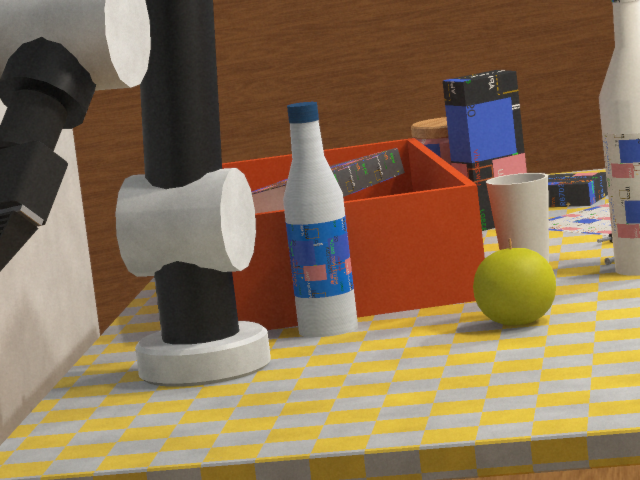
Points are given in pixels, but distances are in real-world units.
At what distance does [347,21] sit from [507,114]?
244.4cm

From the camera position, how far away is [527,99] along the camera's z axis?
568.6 centimetres

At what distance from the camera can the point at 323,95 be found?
5477 millimetres

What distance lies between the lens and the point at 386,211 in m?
2.64

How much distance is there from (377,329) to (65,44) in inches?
24.73

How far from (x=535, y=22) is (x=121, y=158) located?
100.5 cm

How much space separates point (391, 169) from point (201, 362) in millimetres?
562

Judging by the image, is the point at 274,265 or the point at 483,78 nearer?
the point at 274,265

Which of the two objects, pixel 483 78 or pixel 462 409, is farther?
pixel 483 78

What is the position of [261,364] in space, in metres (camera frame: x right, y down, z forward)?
(-0.056, 0.119, 2.459)

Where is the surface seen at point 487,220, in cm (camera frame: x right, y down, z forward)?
(19.8, -2.3, 305.9)

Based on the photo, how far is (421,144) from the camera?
9.768 feet

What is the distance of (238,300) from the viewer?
2634 mm

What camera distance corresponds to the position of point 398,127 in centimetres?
556.0

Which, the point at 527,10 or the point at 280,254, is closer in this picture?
the point at 280,254

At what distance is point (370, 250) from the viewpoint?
8.670 feet

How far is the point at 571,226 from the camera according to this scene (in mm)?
3019
